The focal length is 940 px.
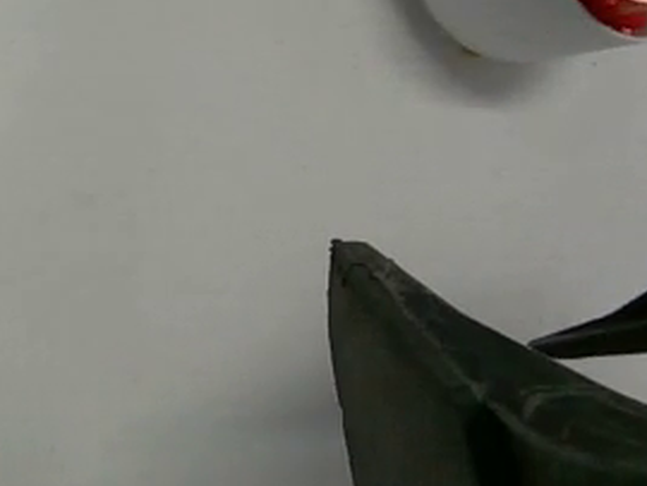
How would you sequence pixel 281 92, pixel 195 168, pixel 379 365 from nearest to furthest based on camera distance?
pixel 379 365 < pixel 195 168 < pixel 281 92

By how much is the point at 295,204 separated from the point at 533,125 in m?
0.184

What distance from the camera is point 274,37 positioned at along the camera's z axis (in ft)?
1.455

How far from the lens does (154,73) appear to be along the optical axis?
400 mm

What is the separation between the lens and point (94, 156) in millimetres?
381

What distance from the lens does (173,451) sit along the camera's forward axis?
0.405m

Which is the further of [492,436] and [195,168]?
[195,168]

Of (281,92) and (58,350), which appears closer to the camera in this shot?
(58,350)

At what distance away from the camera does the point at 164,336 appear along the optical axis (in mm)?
402

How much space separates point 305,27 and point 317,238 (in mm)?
102

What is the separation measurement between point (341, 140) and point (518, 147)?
0.134 m

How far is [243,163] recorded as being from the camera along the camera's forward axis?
1.412 feet

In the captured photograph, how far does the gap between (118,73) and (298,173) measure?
0.343 ft

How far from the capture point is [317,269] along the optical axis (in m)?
0.458

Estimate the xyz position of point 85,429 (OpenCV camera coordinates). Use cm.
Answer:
(-9.6, 7.6, 37.7)

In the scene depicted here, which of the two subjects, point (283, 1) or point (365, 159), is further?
point (365, 159)

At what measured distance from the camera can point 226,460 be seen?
423 mm

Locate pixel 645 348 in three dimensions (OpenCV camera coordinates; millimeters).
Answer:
(90, 29, 290)

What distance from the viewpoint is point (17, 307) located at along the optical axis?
35.8cm

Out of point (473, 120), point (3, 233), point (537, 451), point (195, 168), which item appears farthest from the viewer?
point (473, 120)

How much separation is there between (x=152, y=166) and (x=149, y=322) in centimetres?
6.6

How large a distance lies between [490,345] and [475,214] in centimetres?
43.3

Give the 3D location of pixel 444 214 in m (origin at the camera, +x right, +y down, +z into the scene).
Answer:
(0.062, -0.016, 0.516)
